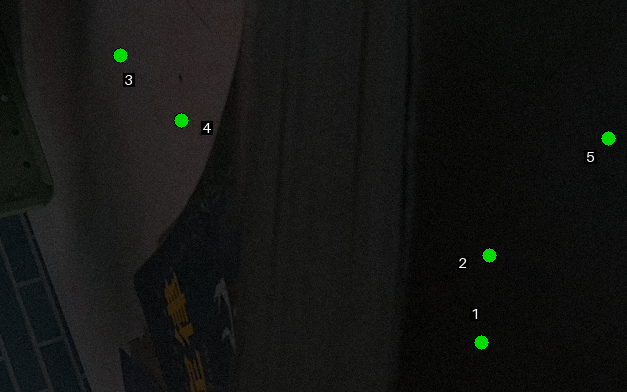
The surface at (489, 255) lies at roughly 0.098 m from the camera.
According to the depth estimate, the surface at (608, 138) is 0.079 m from the camera.
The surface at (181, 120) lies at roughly 0.199 m from the camera.
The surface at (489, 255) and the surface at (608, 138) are 0.028 m apart.
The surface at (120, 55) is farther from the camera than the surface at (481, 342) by 0.136 m.
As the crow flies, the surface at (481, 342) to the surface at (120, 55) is 0.202 m.
